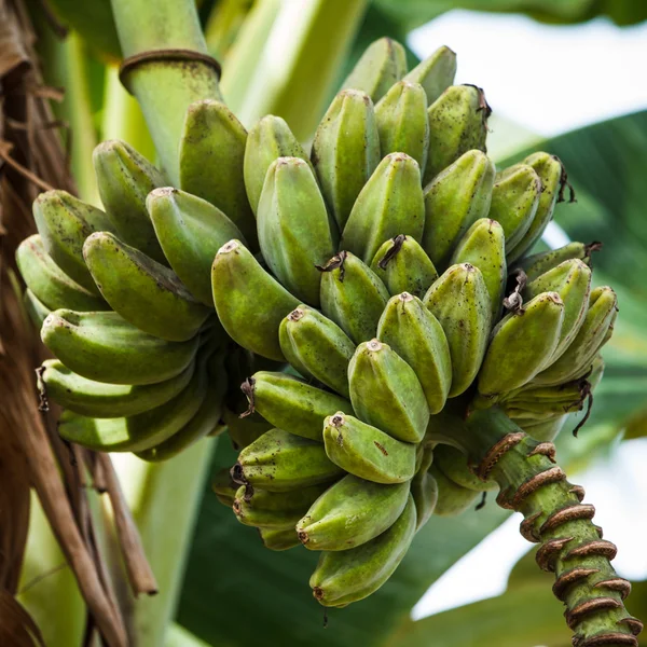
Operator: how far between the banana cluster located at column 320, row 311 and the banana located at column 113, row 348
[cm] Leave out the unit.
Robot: 14.9
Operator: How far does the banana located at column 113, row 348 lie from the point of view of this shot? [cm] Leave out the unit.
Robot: 94.0
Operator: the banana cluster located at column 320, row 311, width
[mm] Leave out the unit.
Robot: 400
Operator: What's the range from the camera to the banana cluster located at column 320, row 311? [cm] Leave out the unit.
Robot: 94.3
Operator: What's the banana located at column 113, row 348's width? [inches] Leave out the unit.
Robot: 1.9
